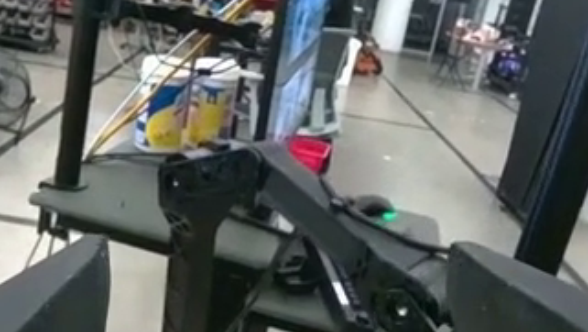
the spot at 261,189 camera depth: 55.7 cm
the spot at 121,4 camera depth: 99.1 cm
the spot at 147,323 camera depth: 226.7 cm
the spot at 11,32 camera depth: 523.8 cm
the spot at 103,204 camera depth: 106.4 cm
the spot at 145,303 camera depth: 239.1 cm
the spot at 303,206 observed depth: 53.2 cm
